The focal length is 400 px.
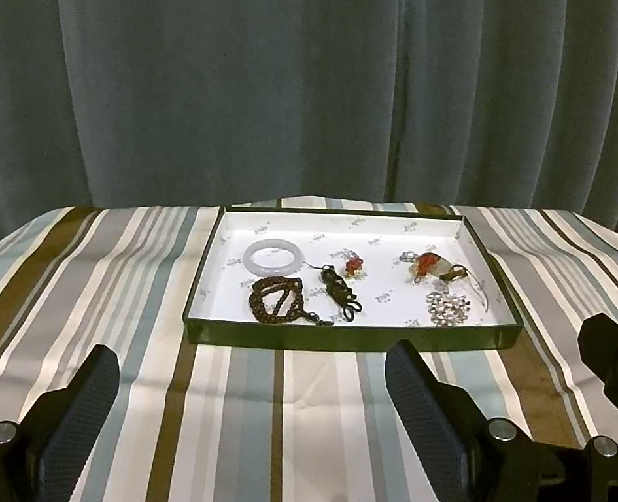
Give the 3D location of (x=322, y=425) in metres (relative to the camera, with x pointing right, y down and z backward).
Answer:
(0.014, 0.135, -0.292)

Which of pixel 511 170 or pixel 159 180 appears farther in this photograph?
pixel 511 170

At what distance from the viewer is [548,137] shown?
2.825ft

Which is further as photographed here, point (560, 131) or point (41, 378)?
point (560, 131)

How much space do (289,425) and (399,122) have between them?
0.669m

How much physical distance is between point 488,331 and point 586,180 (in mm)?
880

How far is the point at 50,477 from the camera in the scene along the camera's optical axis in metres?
0.062

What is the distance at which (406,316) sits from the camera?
402 millimetres

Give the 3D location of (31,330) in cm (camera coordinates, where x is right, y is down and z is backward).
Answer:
(-28.7, 8.7, -34.3)

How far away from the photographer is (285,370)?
13.33 inches

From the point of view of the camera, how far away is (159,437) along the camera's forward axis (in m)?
0.269

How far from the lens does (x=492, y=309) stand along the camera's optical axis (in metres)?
0.413

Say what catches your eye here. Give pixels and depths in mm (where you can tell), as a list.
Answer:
- striped cloth (235, 461): 260 mm
- pale bangle (276, 255)
- silver chain (448, 309)
- shallow dark green tray (350, 334): 351 mm
- dark curtain (248, 4): 624 mm
- black knotted cord (340, 291)

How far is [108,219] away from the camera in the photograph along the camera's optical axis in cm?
56.3

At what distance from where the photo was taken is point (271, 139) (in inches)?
30.54

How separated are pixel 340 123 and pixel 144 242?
0.451 metres

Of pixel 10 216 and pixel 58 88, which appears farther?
pixel 10 216

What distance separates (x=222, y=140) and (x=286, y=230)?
340 mm
